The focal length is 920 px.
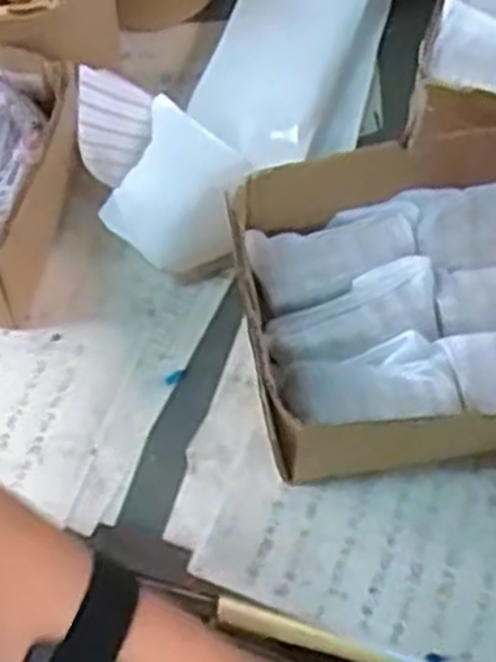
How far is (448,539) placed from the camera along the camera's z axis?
51.2 centimetres

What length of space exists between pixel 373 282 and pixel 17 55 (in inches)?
9.70

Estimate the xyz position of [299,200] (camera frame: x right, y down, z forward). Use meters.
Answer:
(0.028, -0.074, 0.530)

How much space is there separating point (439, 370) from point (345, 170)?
12.1 cm

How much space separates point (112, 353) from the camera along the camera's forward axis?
1.833ft

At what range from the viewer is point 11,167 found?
514 mm

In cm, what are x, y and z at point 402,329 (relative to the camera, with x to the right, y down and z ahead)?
(8.5, -0.1, 52.4)

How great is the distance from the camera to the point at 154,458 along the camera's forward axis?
0.526m

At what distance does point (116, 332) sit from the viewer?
56.5 centimetres

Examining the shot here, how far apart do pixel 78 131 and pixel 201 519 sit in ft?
0.820

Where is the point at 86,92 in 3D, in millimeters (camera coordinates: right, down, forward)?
(-101, -150, 574)

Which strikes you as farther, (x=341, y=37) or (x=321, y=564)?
(x=341, y=37)

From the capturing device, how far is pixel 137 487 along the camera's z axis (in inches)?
20.44

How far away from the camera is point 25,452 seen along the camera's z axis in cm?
53.1

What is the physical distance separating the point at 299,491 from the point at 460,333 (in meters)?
0.124

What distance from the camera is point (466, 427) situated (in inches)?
18.30

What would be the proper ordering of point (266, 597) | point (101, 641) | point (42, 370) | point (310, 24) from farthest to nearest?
point (310, 24) > point (42, 370) > point (266, 597) > point (101, 641)

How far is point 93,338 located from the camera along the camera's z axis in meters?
0.563

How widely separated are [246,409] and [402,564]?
0.397ft

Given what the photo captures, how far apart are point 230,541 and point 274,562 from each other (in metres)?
0.026

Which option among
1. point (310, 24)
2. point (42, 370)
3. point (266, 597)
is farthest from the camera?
point (310, 24)

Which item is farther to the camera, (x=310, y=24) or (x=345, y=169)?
(x=310, y=24)

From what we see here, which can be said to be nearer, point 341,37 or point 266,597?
point 266,597
